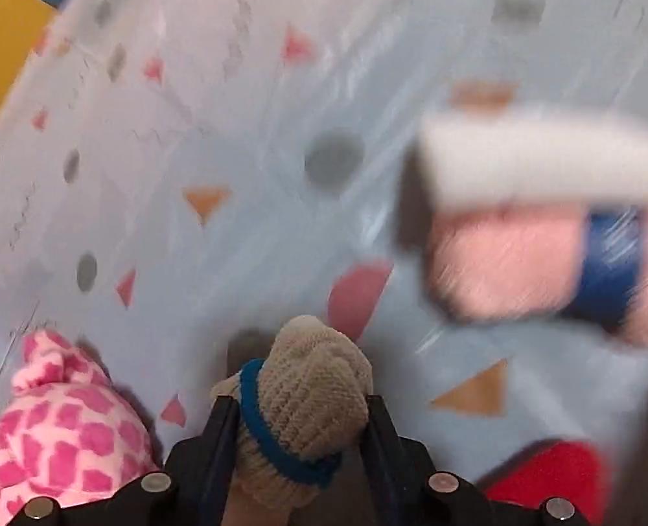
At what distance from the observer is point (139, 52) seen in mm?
245

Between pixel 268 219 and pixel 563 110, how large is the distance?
13.9 cm

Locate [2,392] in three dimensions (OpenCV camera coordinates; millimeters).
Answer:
(-307, 117, 273)

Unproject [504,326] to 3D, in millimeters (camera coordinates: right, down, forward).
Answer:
(65, 21, 131)

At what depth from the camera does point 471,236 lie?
0.116m

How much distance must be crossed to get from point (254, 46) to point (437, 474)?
0.219 m

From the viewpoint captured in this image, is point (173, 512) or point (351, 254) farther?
point (351, 254)

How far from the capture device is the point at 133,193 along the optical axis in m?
0.234

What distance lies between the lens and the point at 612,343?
113mm

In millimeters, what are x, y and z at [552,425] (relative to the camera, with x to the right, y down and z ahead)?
(82, 55, 116)

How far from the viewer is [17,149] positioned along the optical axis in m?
0.320

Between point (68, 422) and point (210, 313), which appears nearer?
point (68, 422)

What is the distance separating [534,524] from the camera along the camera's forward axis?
0.202ft

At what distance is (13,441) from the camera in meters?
0.111

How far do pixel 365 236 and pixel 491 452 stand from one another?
0.313ft

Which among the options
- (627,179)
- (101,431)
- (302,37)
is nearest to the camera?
(627,179)

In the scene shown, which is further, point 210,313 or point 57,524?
point 210,313

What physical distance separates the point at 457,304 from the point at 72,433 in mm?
156

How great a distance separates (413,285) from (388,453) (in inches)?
2.86

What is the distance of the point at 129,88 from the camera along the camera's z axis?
24.9 centimetres

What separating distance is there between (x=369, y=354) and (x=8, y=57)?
641 mm

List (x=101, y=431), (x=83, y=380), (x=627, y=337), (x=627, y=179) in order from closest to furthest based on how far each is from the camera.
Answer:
(x=627, y=179)
(x=627, y=337)
(x=101, y=431)
(x=83, y=380)

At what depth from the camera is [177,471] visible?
78mm
